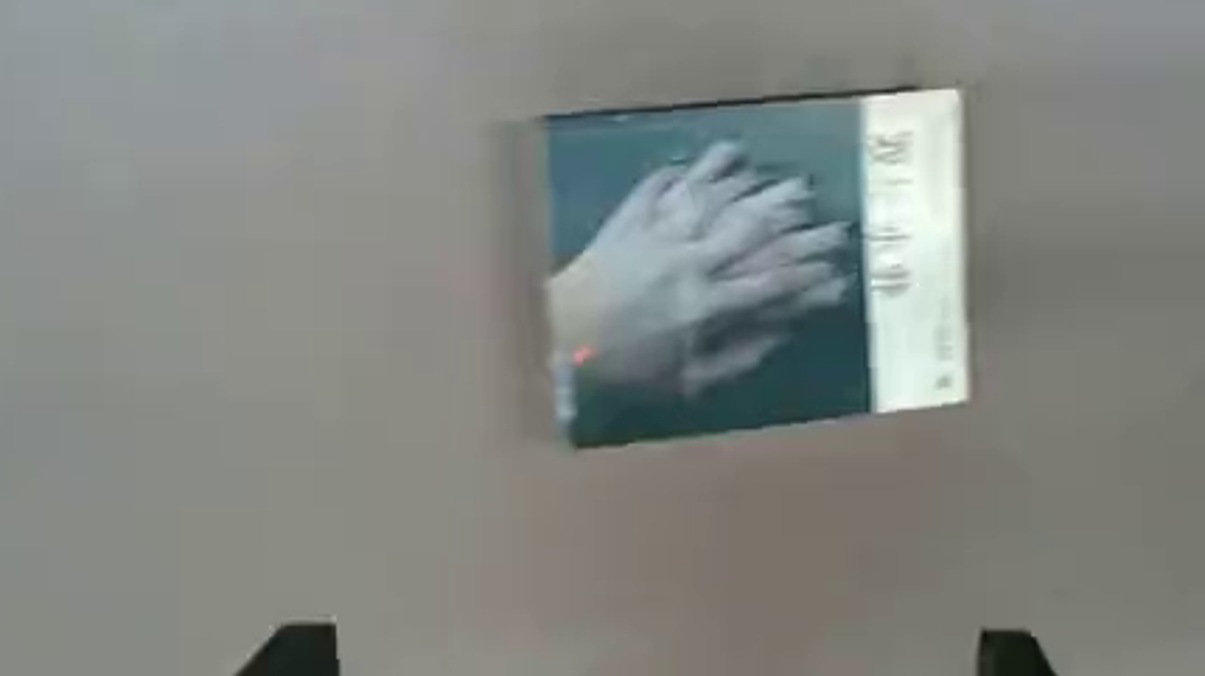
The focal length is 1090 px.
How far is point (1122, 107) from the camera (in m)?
0.57
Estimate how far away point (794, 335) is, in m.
0.55
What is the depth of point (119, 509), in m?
0.54
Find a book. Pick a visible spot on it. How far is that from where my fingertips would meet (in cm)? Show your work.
Where the fingertips would meet: pixel (665, 646), depth ≈ 15.6 cm
Book: pixel (758, 262), depth ≈ 53.6 cm
Ahead = object depth - fingertip depth = 53.6 - 15.6 = 38.0 cm
Right of the fingertips ≈ 2.6 cm
Down from the fingertips ≈ -6.6 cm
Total distance = sqrt(ahead^2 + right^2 + down^2) = sqrt(38.0^2 + 2.6^2 + (-6.6)^2) = 38.7 cm
